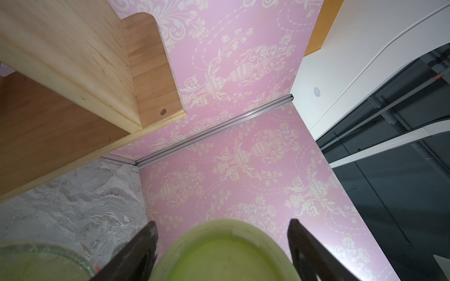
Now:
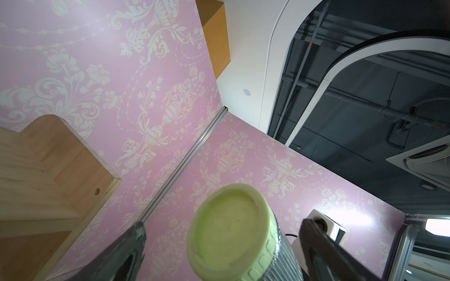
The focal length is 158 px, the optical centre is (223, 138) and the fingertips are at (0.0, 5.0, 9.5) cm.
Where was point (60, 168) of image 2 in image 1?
[141, 70]
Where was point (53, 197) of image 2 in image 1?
[128, 95]
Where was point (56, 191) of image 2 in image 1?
[131, 90]
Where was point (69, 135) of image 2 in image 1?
[158, 44]
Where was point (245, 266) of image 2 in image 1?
out of view
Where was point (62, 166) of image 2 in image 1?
[143, 70]
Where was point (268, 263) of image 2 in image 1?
out of view
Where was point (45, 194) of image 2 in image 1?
[123, 88]
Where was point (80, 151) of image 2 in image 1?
[162, 65]
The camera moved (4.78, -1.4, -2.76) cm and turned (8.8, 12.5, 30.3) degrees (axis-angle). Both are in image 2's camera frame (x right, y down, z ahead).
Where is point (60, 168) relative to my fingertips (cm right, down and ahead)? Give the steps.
In image 1: (141, 70)
Lens distortion: small, but non-square pixels can throw off triangulation
Depth ≈ 21.0 cm
Right of the camera ≈ -21.7 cm
Down from the camera ≈ 3.8 cm
Offset = (right, down, depth) - fingertips = (-21.7, 3.8, 21.0) - (0.0, 5.0, 9.5) = (-21.7, -1.2, 11.5) cm
Between the fingers? no
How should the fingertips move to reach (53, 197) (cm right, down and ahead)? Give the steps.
In image 1: (128, 95)
Lens distortion: small
Without the rotation = (128, 95) rotated by (-8.8, -12.5, -30.3) degrees = (71, 187)
Shift in x = 71 - 53 = 18 px
Pixels from centre = 71 - 223 = -152 px
Depth = (focal length * move right - pixels from centre * move ahead) / shift = (158 * 4.78 - (-152) * (-2.76)) / 18 = (755.24 - 419.52) / 18 = 335.72 / 18 = 18.7 cm
Right of the camera ≈ -20.2 cm
Down from the camera ≈ 6.6 cm
Offset = (right, down, depth) - fingertips = (-20.2, 6.6, 18.7) - (0.0, 5.0, 9.5) = (-20.2, 1.6, 9.2) cm
Between the fingers? no
